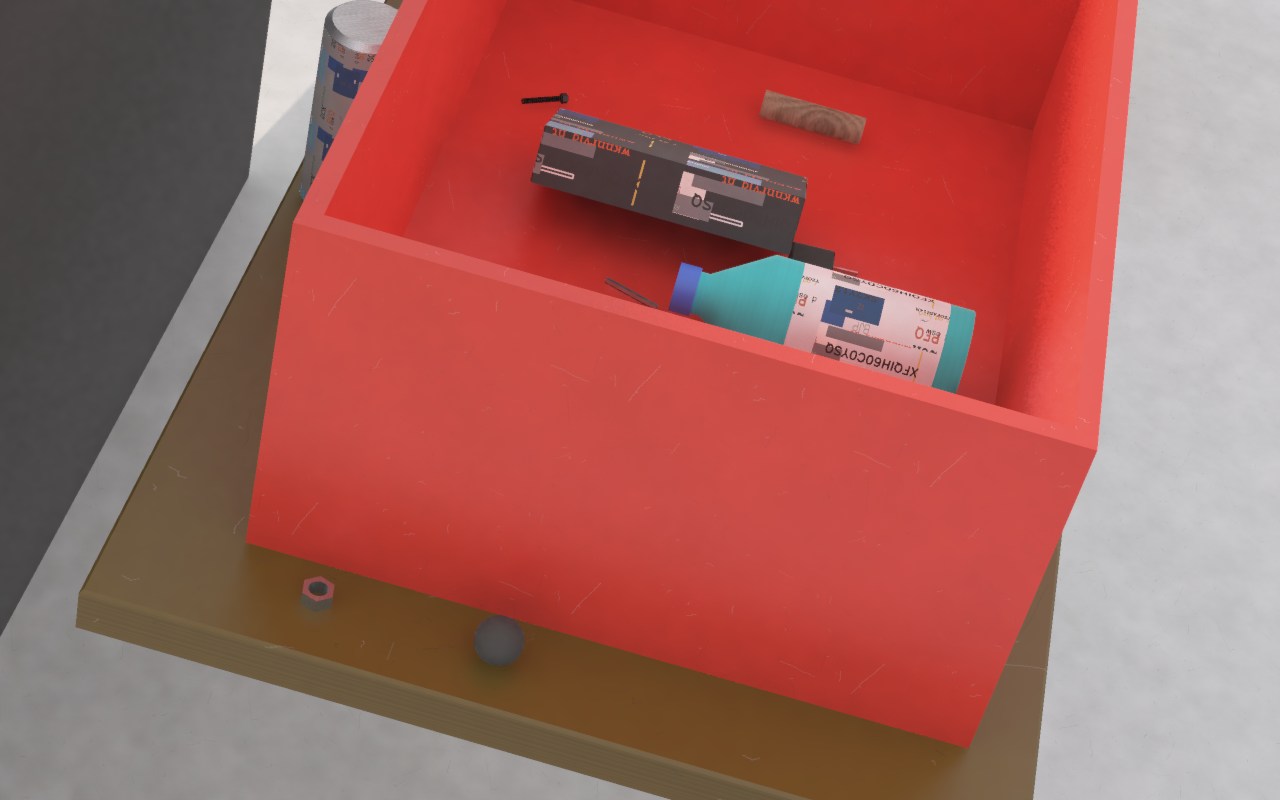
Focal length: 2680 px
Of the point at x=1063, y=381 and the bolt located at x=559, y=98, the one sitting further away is the bolt located at x=559, y=98.
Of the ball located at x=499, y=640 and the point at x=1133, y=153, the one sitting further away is the point at x=1133, y=153.
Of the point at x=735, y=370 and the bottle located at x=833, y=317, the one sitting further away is the bottle located at x=833, y=317.
